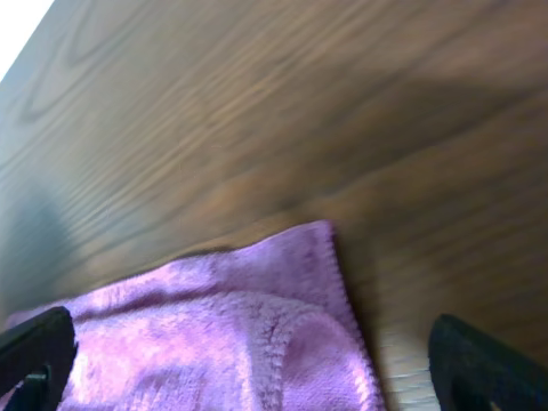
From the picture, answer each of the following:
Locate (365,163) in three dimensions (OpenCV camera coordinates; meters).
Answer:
(0.033, -0.015, 0.138)

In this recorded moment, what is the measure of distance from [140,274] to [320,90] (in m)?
0.135

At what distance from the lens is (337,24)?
0.156 m

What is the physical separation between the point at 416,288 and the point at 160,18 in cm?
22.2

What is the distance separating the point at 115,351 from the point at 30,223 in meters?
0.172

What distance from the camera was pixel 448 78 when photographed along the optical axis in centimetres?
12.7

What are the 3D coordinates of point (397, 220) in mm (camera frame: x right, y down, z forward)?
(42, 5, 128)

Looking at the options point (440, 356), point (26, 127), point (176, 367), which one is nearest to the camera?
point (440, 356)

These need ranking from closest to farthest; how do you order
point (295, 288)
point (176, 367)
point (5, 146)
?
point (295, 288) → point (176, 367) → point (5, 146)

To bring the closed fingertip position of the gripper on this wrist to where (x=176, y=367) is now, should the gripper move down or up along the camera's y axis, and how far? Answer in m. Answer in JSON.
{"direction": "down", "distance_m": 0.042}

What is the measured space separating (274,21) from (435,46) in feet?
0.260

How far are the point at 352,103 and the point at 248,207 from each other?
0.203 feet

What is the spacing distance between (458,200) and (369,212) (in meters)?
0.029

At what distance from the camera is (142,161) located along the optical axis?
0.721 ft

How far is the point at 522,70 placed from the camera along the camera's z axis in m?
0.115

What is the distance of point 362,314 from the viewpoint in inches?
5.11

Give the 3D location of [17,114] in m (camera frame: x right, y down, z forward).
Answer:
(-0.266, -0.094, 0.364)

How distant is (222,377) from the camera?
155 millimetres

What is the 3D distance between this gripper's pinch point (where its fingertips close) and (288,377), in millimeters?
52

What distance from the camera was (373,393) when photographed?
0.396ft

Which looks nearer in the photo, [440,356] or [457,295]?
[440,356]

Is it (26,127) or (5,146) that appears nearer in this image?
(26,127)

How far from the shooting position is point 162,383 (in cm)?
17.5

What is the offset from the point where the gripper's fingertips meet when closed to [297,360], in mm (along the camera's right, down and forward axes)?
(15, 22, 41)

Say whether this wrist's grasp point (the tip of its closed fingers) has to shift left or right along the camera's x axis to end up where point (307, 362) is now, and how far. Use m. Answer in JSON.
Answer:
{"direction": "right", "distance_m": 0.019}

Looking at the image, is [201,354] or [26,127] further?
[26,127]

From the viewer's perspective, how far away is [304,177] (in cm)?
15.2
